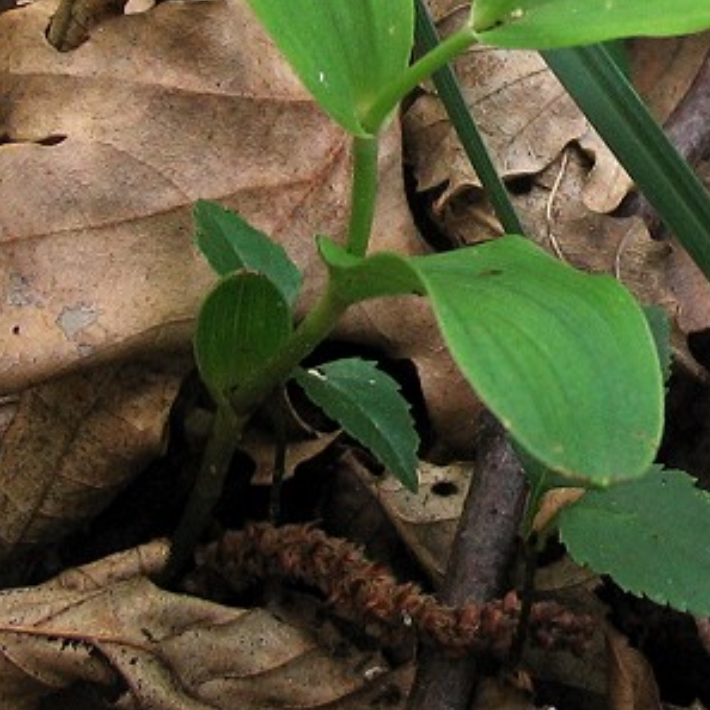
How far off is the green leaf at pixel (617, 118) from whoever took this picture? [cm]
About 28.3 centimetres
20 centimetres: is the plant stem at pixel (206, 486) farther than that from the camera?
Yes
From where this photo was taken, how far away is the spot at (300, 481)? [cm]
About 33.0 centimetres
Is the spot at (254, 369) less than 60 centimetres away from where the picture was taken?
Yes
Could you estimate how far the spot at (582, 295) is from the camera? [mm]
About 245 millimetres
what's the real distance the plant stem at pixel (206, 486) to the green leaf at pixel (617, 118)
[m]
About 0.072 metres
